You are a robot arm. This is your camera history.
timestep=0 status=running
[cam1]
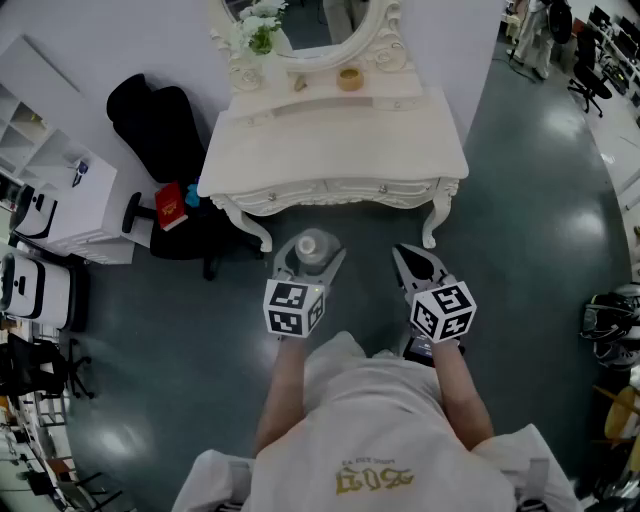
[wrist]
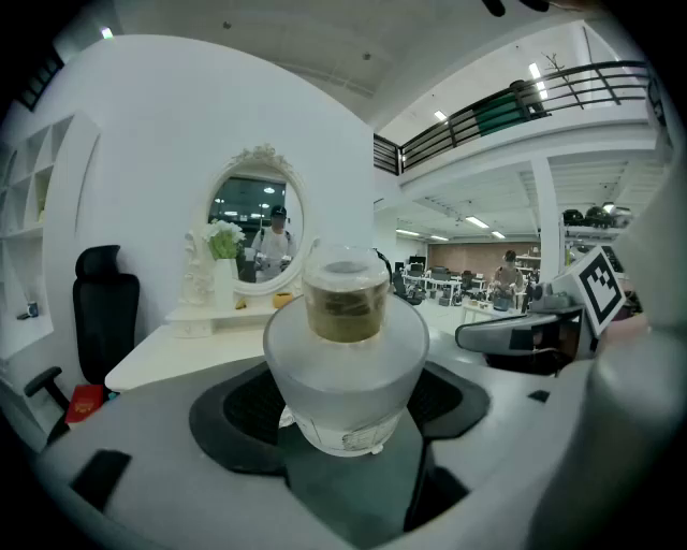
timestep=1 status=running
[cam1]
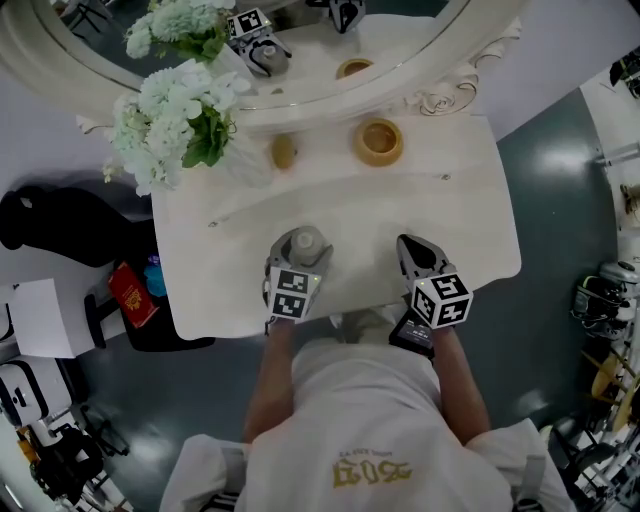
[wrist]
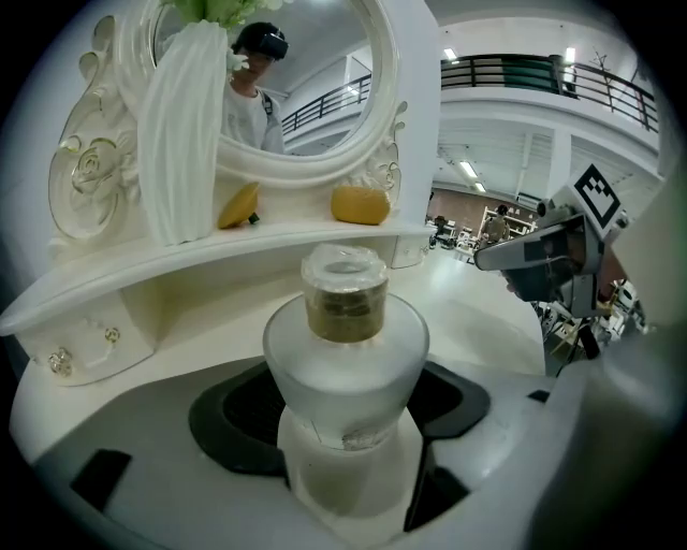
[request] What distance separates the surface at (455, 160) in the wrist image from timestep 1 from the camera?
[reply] I'd estimate 125.7 inches.
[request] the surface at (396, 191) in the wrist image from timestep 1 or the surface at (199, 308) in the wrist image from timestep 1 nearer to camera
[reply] Should be the surface at (199, 308) in the wrist image from timestep 1.
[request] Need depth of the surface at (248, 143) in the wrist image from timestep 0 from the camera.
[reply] Roughly 22.4 inches from the viewpoint.
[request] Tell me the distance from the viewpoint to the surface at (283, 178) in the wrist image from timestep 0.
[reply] Approximately 27.7 inches.
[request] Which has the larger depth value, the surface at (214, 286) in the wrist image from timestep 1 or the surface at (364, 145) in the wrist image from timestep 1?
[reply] The surface at (364, 145) in the wrist image from timestep 1 is deeper.
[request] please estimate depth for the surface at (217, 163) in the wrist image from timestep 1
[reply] 5.4 inches from the camera.
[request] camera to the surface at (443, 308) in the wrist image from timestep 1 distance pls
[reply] 8.7 inches, roughly.
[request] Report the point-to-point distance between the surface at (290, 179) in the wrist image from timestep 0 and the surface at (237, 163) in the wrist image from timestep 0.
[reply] It comes to 10.1 inches.
